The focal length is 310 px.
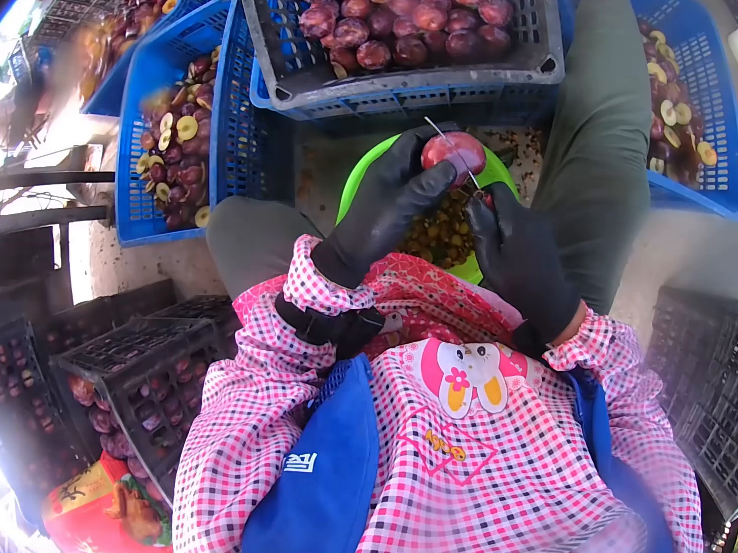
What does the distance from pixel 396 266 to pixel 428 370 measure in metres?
0.203

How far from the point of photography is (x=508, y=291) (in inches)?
9.74

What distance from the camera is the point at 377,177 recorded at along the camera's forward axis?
246mm

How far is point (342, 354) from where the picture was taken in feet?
1.112

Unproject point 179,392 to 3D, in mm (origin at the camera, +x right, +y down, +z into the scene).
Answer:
(-347, 202, 460)

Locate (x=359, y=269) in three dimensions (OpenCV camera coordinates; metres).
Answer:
(-0.009, -0.006, 0.297)

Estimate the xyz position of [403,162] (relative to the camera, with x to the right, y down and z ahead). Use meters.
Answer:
(0.028, -0.097, 0.251)

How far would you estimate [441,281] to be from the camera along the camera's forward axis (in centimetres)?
42.2

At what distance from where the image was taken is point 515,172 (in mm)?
618

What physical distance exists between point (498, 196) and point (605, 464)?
0.233 meters

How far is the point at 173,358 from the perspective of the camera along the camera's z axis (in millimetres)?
454

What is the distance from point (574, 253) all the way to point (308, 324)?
276 millimetres

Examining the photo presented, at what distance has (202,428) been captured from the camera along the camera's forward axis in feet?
0.766

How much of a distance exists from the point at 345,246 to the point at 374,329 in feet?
0.337

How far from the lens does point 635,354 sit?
0.230 m

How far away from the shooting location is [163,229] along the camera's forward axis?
0.696 meters

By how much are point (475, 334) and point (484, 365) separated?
0.207 ft

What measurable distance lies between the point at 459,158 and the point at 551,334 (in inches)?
7.01
